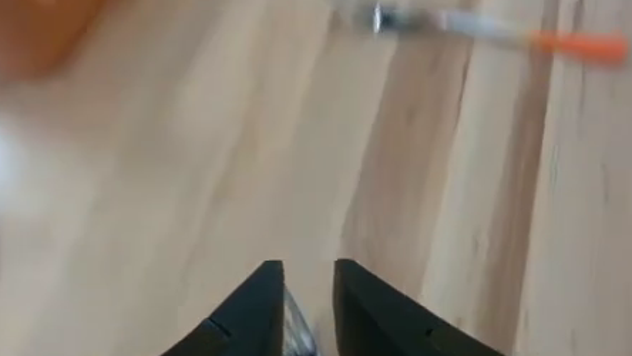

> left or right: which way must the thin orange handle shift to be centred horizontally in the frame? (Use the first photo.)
left
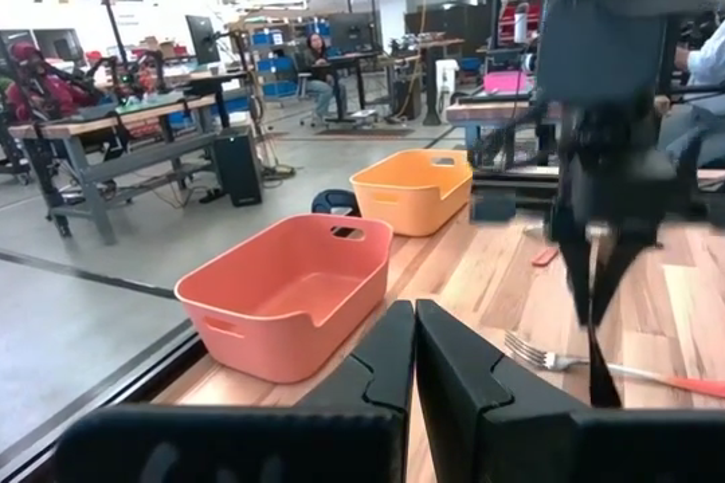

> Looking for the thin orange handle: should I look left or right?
right
